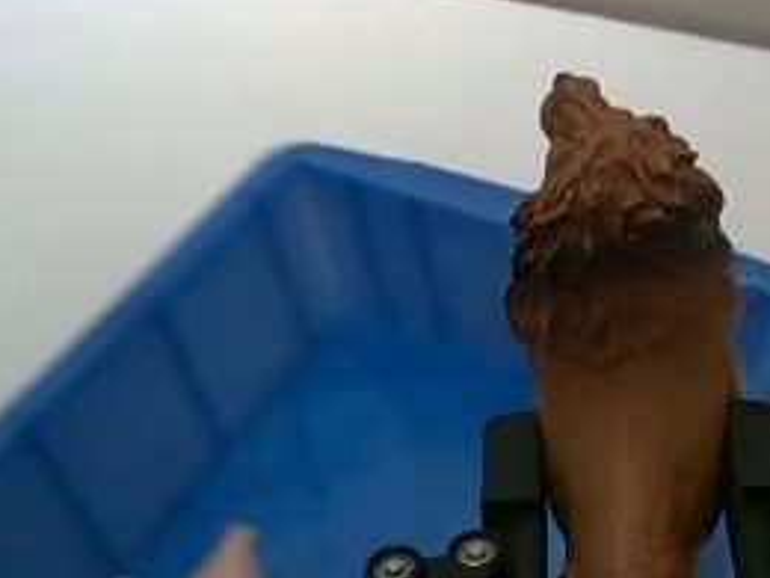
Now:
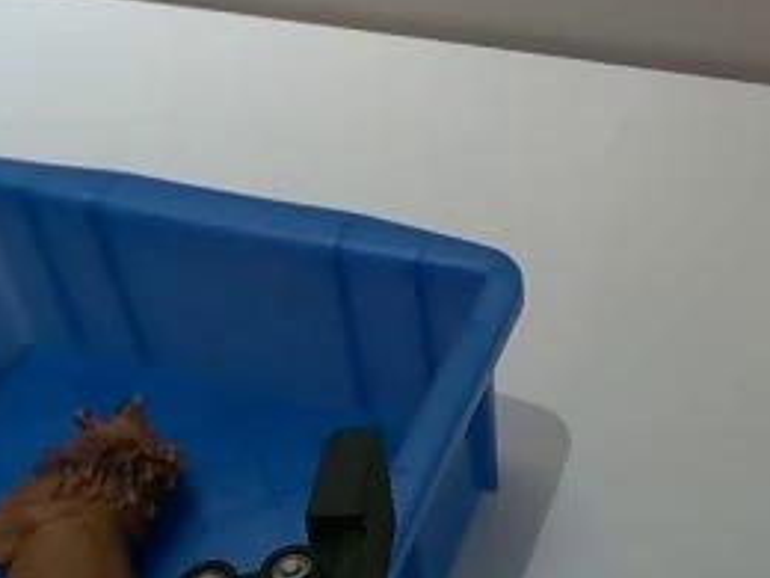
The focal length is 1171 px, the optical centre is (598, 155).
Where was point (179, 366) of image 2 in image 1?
[472, 349]
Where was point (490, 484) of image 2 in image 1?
hidden
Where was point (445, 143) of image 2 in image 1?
[725, 147]
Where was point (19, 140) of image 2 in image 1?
[328, 119]
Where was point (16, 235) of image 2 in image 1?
[338, 217]
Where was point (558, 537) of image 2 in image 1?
out of view
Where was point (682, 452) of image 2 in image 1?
out of view
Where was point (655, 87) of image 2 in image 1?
out of view
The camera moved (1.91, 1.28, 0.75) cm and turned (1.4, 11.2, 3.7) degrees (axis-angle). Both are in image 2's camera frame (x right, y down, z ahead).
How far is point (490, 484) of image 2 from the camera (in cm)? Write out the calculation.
Same point in image 1: hidden, so can't triangulate
Estimated depth ≈ 32.7 cm
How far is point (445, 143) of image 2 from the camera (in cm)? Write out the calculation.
Same point in image 1: (725, 147)
Lens distortion: small
Without the rotation = (725, 147) rotated by (-1.4, -11.2, -3.7) degrees = (496, 175)
Disparity in x = 496 - 445 = 51 px
Pixels from centre = 496 - 598 = -102 px
Depth = (focal length * move right - pixels from centre * move ahead) / disparity = (1171 * 1.91 - (-102) * 0.75) / 51 = (2236.61 - (-76.5)) / 51 = 2313.11 / 51 = 45.4 cm
